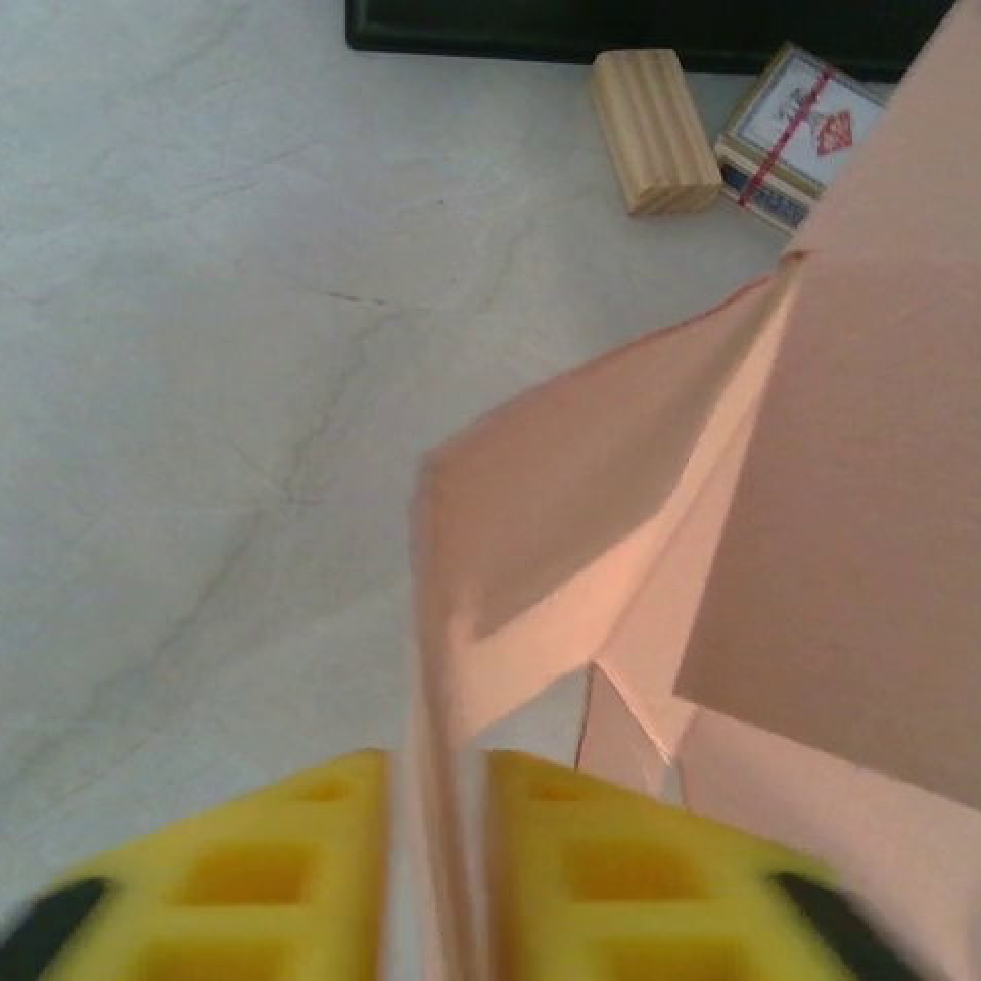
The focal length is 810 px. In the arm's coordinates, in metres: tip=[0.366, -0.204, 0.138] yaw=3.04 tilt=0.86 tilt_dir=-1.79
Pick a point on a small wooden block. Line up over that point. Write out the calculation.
Small wooden block: pixel (663, 158)
Going straight down, the gripper lands at: (375, 816)
Error right in the image: about 0.091 m
Error up in the image: about 0.202 m
Image right, in the arm's axes = (cos(yaw), sin(yaw)) = (cos(3.04), sin(3.04)) = (-0.995, 0.101)
Image up, in the arm's axes = (-sin(yaw), cos(yaw)) = (-0.101, -0.995)
Move = error right * image right + error up * image up = 0.091 * (-0.995, 0.101) + 0.202 * (-0.101, -0.995) = (-0.111, -0.192) m
New position = tip + move = (0.366, -0.204) + (-0.111, -0.192) = (0.255, -0.396) m
Length of the move = sqrt((-0.111)^2 + (-0.192)^2) = 0.222 m
Lined up before the move (within 0.02 m)? 0.222 >= 0.02, so no
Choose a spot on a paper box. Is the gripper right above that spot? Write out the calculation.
Paper box: pixel (804, 117)
Going straight down, the gripper lands at: (375, 816)
Error right in the image: about 0.142 m
Error up in the image: about 0.221 m
Image right, in the arm's axes = (cos(yaw), sin(yaw)) = (cos(3.04), sin(3.04)) = (-0.995, 0.101)
Image up, in the arm's axes = (-sin(yaw), cos(yaw)) = (-0.101, -0.995)
Move = error right * image right + error up * image up = 0.142 * (-0.995, 0.101) + 0.221 * (-0.101, -0.995) = (-0.164, -0.206) m
New position = tip + move = (0.366, -0.204) + (-0.164, -0.206) = (0.202, -0.410) m
Length of the move = sqrt((-0.164)^2 + (-0.206)^2) = 0.263 m
Lined up (within 0.02 m)? 0.263 >= 0.02, so no
